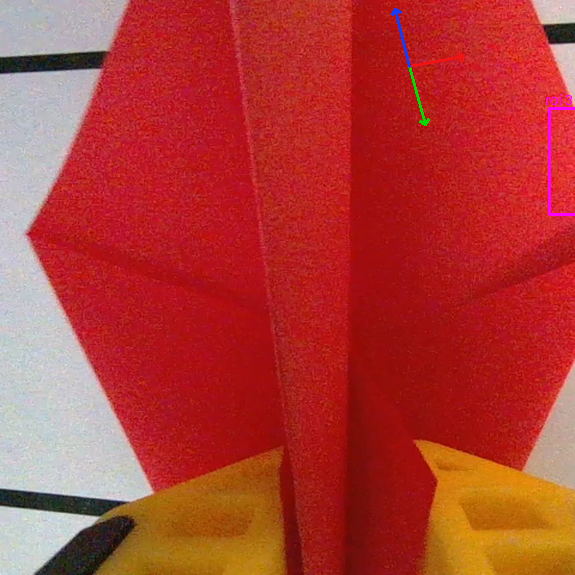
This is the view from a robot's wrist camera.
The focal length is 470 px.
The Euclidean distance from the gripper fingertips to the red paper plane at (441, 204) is 5.4 cm.
